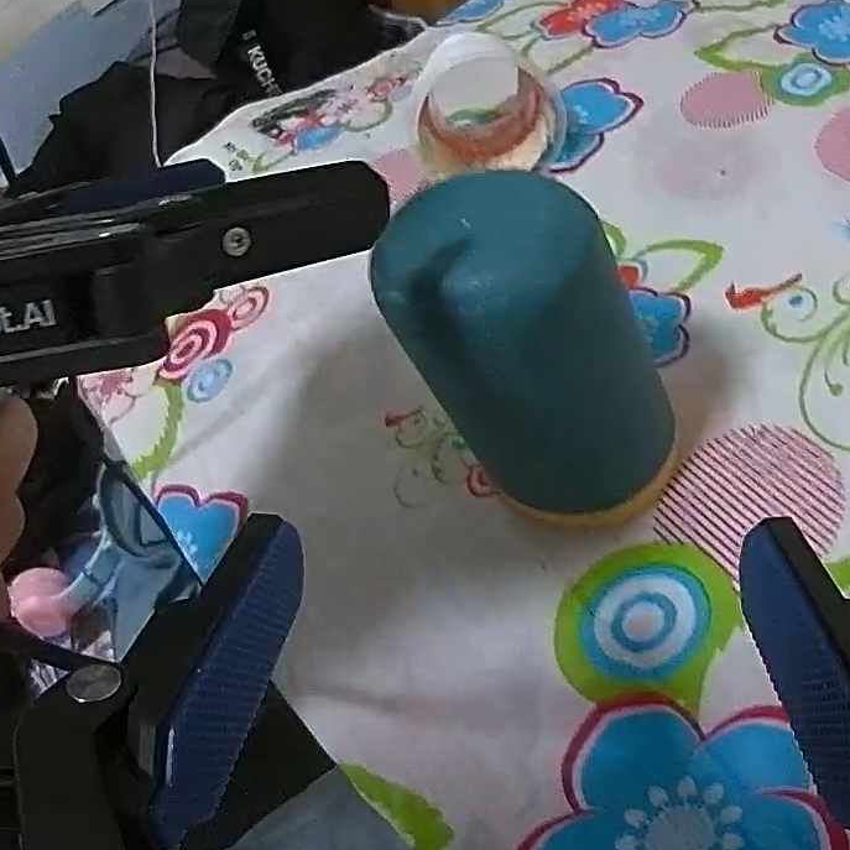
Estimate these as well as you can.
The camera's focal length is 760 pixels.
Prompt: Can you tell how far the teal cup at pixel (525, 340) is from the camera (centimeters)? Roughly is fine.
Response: Roughly 18 cm from the viewpoint.

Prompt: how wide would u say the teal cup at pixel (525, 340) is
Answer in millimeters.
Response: Around 57 mm, I'd say.

